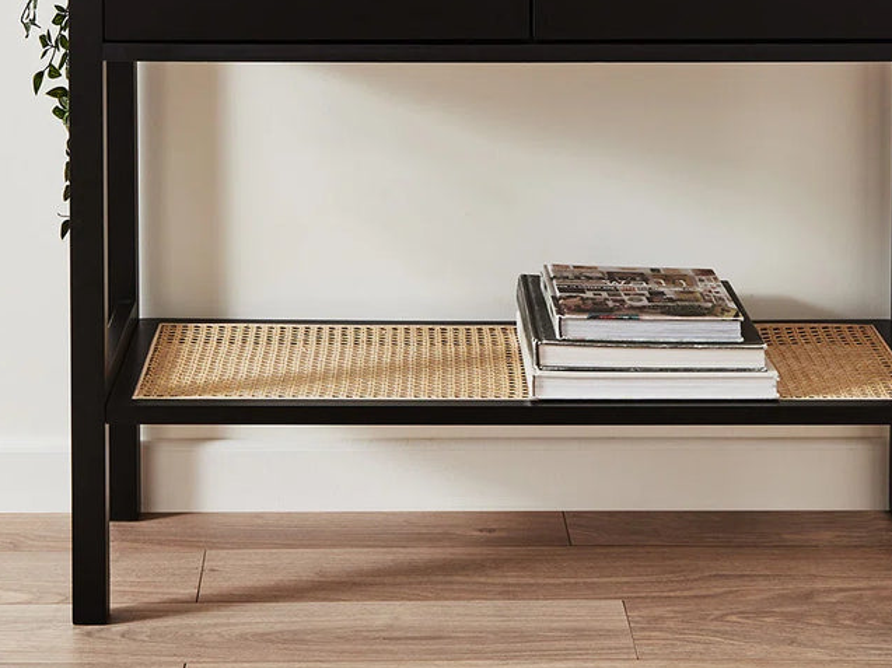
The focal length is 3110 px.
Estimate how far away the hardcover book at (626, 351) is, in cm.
324.0
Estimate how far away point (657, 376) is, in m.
3.23
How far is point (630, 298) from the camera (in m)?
3.31
